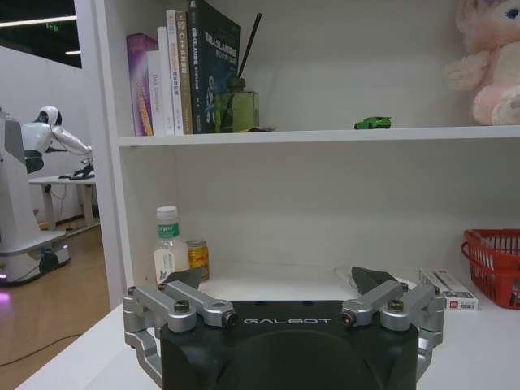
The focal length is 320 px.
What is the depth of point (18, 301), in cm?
224.3
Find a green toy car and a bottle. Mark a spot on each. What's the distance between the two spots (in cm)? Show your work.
Green toy car: at (372, 123), depth ≈ 58.5 cm
Bottle: at (166, 248), depth ≈ 62.4 cm
Offset in the image plane ≈ 45.5 cm
Depth offset = 62.4 − 58.5 = 3.9 cm
Straight-line distance = √(offset in the image plane² + depth offset²) = √(45.5² + 3.9²) = 45.7 cm
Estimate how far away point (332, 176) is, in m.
0.79
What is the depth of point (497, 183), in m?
0.72
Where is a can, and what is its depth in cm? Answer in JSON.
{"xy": [197, 258], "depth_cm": 74.4}
